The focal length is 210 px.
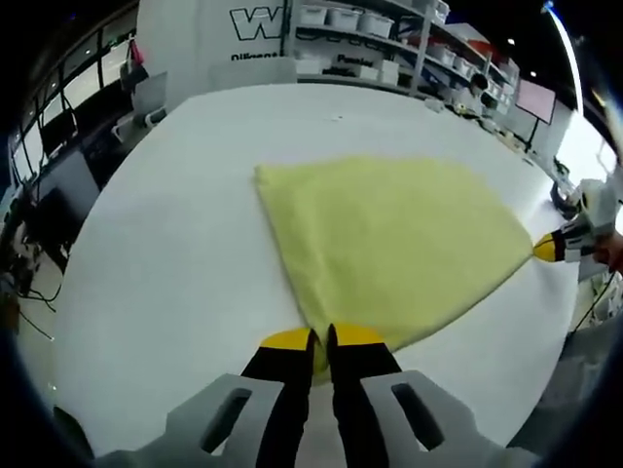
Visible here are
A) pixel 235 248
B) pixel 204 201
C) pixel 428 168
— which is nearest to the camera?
pixel 235 248

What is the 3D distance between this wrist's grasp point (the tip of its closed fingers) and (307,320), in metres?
0.007

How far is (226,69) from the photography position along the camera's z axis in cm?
68.3

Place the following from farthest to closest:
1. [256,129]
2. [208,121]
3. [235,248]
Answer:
[208,121]
[256,129]
[235,248]

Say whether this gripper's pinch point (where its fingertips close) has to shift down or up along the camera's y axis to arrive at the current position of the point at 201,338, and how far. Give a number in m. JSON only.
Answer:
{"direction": "down", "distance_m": 0.020}

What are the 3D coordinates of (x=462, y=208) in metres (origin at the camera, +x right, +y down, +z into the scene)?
(0.189, -0.033, 0.216)

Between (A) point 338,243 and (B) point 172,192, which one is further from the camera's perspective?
(B) point 172,192

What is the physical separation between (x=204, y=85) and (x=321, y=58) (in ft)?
4.408

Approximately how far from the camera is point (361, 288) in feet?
0.455

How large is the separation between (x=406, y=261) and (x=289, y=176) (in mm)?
150

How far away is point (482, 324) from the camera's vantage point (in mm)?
123

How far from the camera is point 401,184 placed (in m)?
0.233

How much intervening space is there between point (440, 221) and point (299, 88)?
76.7 centimetres

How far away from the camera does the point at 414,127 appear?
44.6 cm

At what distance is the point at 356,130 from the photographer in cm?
35.9

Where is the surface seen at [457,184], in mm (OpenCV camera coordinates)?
(217, -75, 257)

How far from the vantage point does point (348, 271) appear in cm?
14.7

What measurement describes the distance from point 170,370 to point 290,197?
0.600 feet

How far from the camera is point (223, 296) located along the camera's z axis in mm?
132

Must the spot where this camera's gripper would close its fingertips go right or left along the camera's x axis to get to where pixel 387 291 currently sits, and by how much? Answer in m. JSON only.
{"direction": "right", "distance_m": 0.054}

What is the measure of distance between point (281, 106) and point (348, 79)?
69.78 inches

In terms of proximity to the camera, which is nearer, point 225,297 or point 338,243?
point 225,297

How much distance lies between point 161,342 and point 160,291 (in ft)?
0.142

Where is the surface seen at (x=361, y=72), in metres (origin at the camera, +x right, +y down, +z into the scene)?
(0.503, -1.772, 1.731)

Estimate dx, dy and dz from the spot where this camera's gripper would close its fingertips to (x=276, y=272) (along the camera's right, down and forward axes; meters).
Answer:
(-0.027, -0.022, 0.026)

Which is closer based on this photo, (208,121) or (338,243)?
(338,243)

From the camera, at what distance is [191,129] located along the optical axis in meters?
0.348
